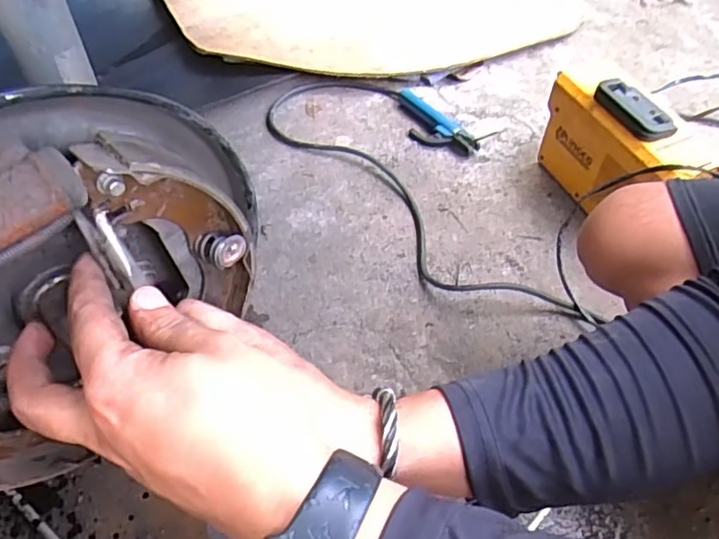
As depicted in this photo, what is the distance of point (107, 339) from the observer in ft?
0.826

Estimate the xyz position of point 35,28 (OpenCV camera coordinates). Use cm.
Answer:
(-17.6, -13.1, 32.4)

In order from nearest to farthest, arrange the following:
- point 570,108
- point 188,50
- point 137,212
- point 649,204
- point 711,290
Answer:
point 137,212, point 711,290, point 649,204, point 570,108, point 188,50

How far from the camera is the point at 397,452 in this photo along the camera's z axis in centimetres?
30.9

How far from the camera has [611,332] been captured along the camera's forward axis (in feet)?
1.186

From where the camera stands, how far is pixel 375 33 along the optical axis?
4.063 ft

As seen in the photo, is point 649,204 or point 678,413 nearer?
point 678,413

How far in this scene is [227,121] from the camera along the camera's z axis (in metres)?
1.138

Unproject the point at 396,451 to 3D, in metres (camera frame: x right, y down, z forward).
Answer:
(0.019, 0.095, 0.309)

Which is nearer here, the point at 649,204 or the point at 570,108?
the point at 649,204

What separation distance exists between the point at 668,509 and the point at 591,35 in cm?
98.3

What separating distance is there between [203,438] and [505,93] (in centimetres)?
109.7

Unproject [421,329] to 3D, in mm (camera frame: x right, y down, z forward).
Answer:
(91, 88, 876)

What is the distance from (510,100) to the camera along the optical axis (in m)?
1.174

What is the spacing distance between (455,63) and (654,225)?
718mm

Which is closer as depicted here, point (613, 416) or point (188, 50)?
point (613, 416)

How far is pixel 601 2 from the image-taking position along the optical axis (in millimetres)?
1358

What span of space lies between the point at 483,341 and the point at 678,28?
0.930m

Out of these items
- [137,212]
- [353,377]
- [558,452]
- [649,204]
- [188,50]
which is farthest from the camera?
[188,50]

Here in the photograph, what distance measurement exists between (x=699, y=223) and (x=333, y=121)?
2.394 feet

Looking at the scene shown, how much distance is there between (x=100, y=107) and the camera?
28.0 cm

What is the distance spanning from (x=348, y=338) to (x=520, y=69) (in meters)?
0.722

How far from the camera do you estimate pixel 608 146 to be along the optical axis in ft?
2.942
